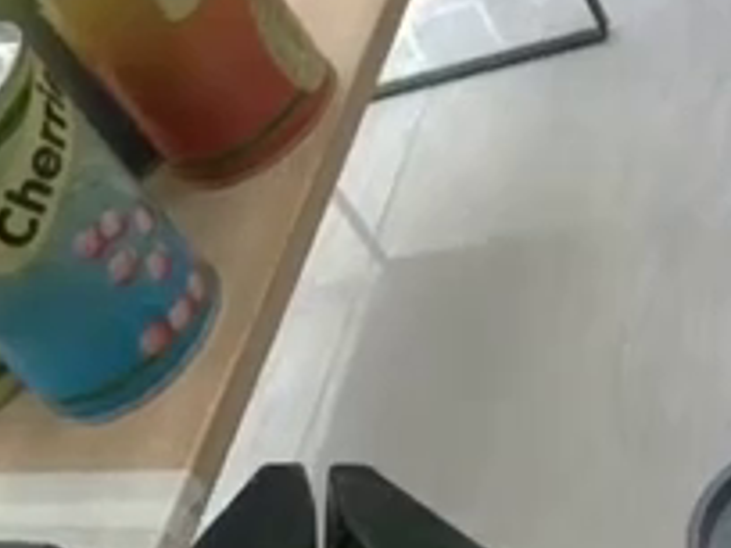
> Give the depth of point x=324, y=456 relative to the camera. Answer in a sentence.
The range from the camera to point x=324, y=456 is 49.4 cm.
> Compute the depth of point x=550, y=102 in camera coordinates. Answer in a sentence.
The distance from the camera to point x=550, y=102 is 58.3 cm.
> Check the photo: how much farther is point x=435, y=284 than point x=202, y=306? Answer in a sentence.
Depth-wise, point x=435, y=284 exceeds point x=202, y=306 by 19.8 cm.
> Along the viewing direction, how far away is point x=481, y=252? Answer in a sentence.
The range from the camera to point x=481, y=252 is 53.4 cm.
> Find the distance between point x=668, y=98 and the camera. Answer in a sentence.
The distance from the camera to point x=668, y=98 is 54.4 cm.
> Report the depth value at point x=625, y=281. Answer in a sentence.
The distance from the camera to point x=625, y=281 comes out to 48.0 cm.
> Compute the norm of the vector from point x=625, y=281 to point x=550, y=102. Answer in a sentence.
Measured point to point, point x=625, y=281 and point x=550, y=102 are 13.5 cm apart.
